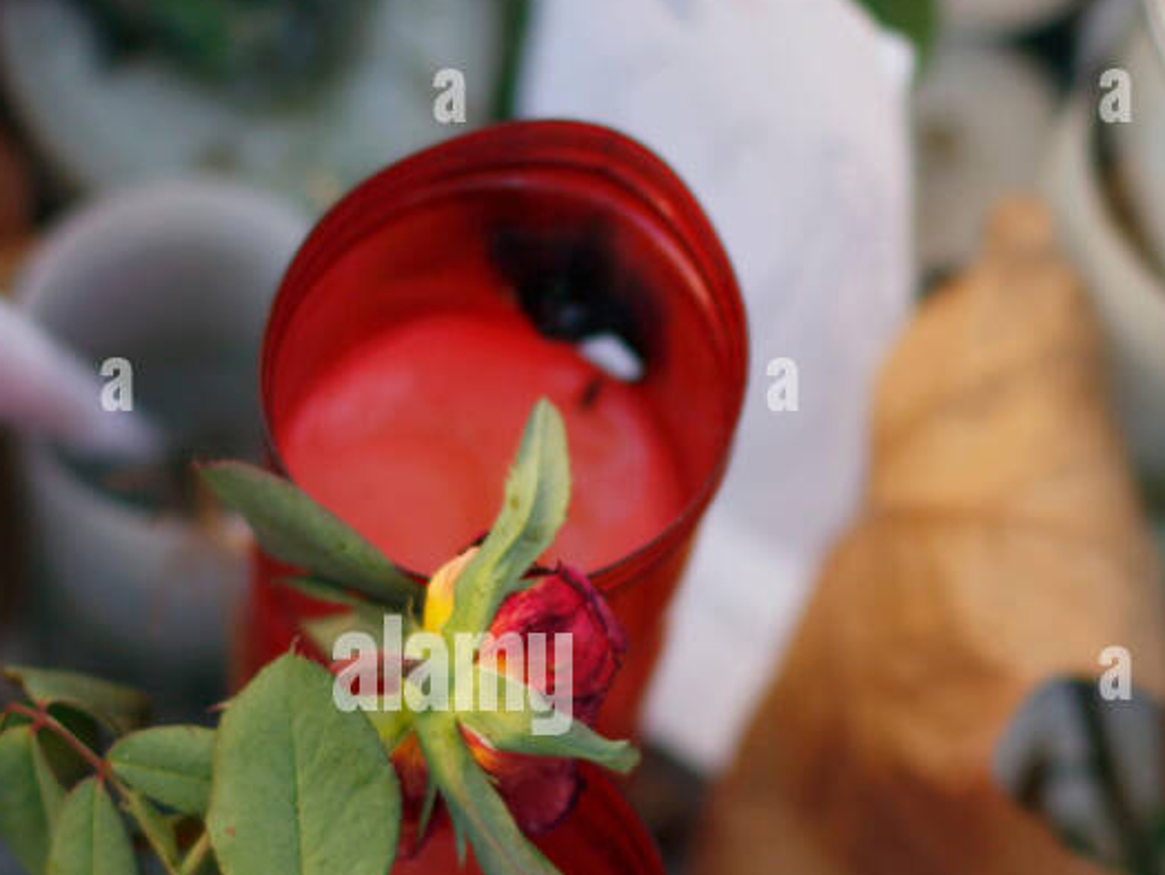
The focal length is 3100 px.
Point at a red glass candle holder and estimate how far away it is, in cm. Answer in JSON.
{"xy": [509, 336], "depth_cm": 37.6}
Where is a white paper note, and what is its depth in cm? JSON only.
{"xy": [771, 189], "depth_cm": 44.1}
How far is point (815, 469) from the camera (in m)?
0.464
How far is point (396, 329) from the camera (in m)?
0.376
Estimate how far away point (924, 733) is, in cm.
44.4
